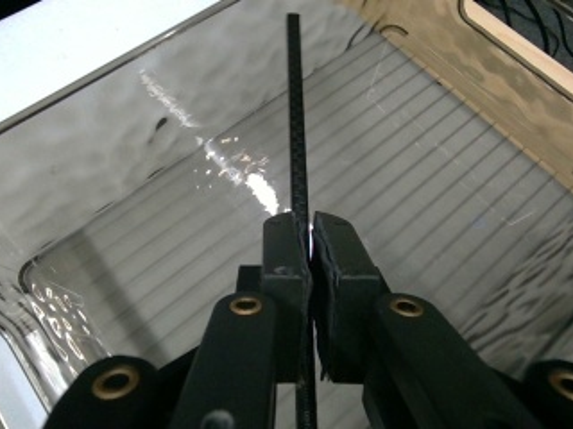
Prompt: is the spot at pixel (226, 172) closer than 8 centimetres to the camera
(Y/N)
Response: N

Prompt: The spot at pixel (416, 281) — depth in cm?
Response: 18.4 centimetres

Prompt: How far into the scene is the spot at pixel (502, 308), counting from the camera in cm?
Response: 18.0 centimetres

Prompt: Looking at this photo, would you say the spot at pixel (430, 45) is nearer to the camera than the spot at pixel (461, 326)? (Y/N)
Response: N

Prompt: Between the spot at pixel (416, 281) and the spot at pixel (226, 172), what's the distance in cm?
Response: 10.6 centimetres

